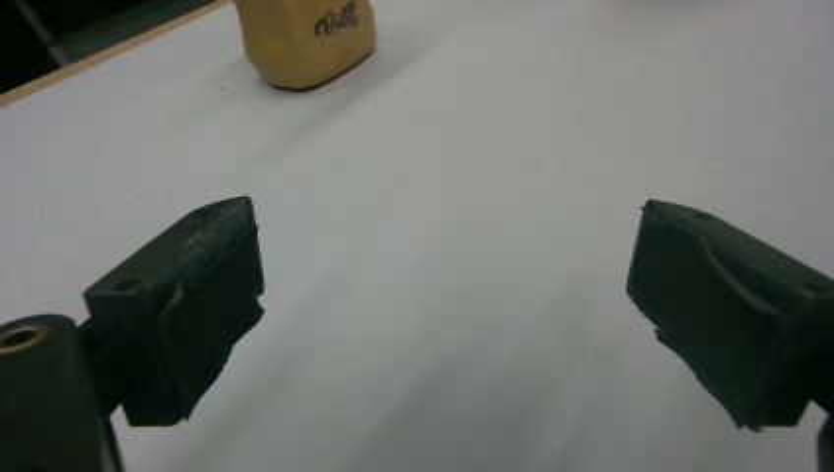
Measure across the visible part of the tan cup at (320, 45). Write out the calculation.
Physical span ≈ 7.9 cm
Edges: (244, 45), (374, 45)
Span in the image = 374 − 244 = 130 px
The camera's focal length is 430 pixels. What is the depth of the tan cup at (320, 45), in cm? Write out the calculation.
Distance = focal length × physical span / span in the image = 430 × 7.9 / 130 = 26.1 cm
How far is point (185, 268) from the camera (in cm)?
7.1
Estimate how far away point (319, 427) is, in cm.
12.2
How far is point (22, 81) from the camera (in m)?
1.26
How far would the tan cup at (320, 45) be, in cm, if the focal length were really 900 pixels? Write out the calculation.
Distance = focal length × physical span / span in the image = 900 × 7.9 / 130 = 54.7 cm
